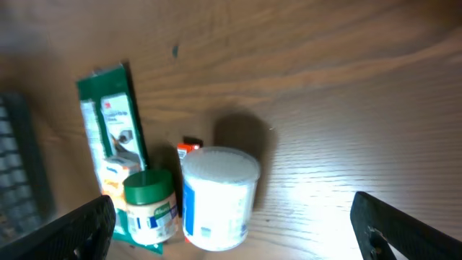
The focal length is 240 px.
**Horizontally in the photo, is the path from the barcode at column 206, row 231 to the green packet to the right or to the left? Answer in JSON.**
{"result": "left"}

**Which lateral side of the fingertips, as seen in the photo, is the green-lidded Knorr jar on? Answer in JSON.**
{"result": "left"}

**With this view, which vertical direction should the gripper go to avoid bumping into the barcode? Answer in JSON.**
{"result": "up"}

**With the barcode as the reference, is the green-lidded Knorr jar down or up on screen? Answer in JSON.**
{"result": "up"}

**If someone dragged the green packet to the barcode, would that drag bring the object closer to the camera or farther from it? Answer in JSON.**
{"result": "closer"}

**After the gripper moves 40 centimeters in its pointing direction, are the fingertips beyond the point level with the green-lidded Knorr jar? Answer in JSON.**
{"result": true}

